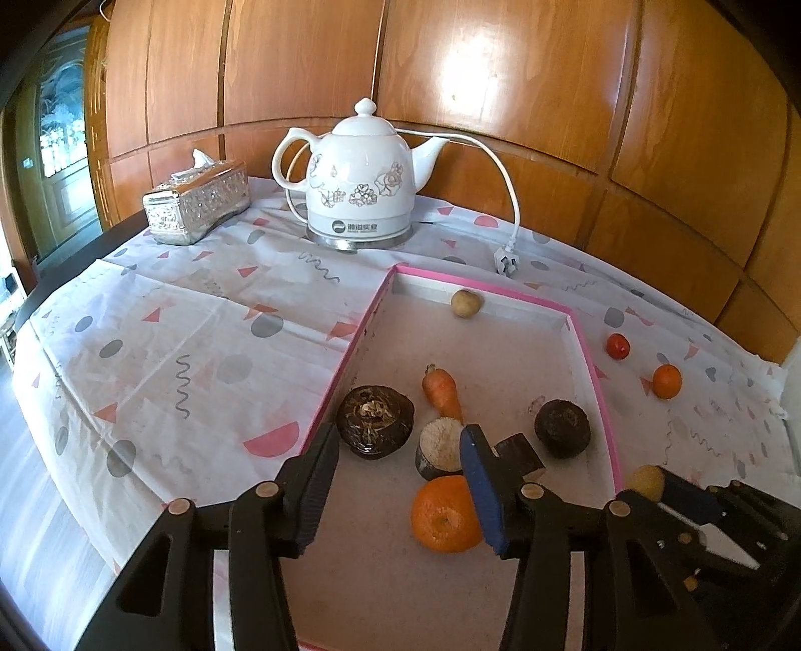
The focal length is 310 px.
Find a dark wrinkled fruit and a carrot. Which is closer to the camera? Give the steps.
Dark wrinkled fruit: pixel (374, 416), depth ≈ 16.7 cm
Carrot: pixel (438, 383), depth ≈ 20.0 cm
Depths: 16.7 < 20.0
Closer to the camera: dark wrinkled fruit
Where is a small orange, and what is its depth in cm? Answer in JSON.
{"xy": [446, 525], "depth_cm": 12.3}
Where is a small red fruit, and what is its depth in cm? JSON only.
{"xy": [619, 346], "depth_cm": 27.2}
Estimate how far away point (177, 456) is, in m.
0.154
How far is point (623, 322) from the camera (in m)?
0.318
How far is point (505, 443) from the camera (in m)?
0.155
